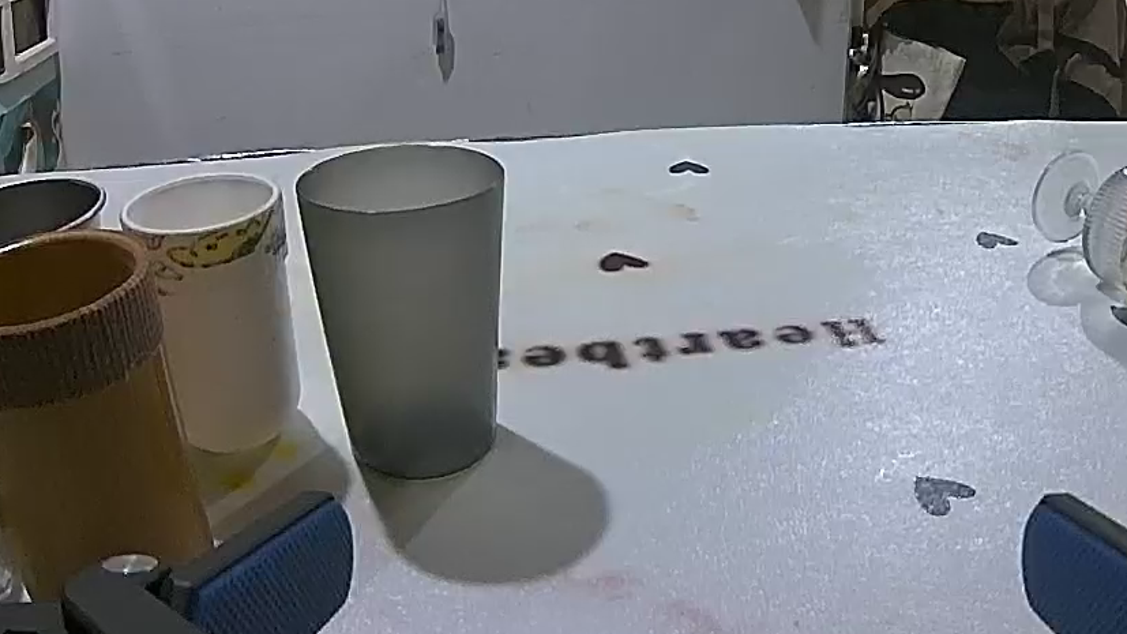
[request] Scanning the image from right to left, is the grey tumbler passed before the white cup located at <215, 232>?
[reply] yes
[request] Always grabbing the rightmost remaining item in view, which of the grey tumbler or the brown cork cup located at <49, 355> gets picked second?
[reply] the brown cork cup
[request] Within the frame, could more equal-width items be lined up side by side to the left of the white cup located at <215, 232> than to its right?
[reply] no
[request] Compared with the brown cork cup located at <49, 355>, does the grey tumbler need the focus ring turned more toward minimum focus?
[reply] no
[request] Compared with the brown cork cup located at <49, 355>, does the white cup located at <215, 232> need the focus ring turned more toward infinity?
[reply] yes
